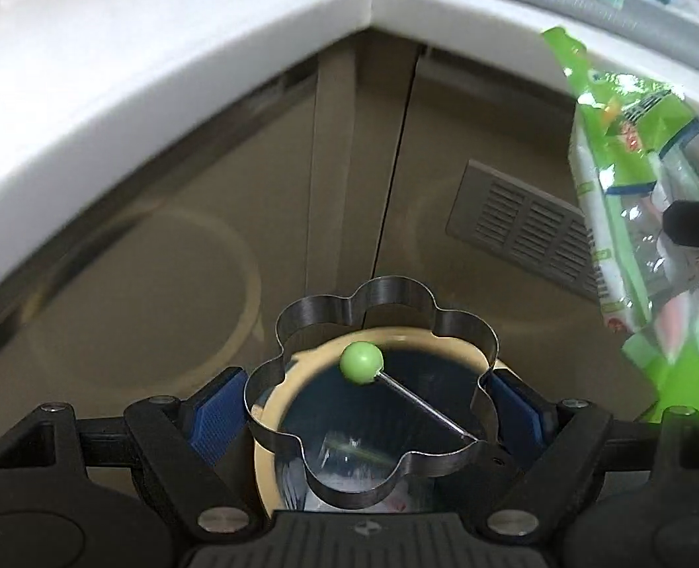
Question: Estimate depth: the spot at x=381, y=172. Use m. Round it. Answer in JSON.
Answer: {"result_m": 0.43}

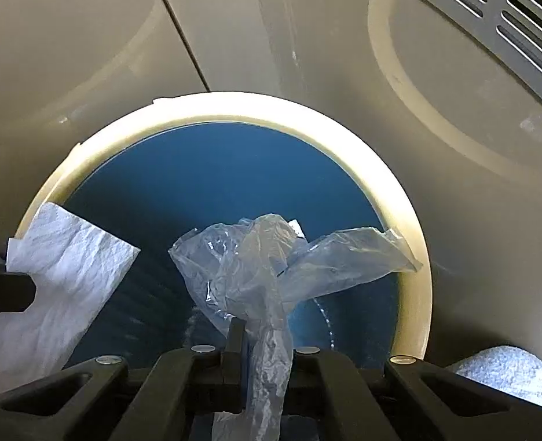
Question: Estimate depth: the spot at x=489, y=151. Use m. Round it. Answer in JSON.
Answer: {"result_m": 0.19}

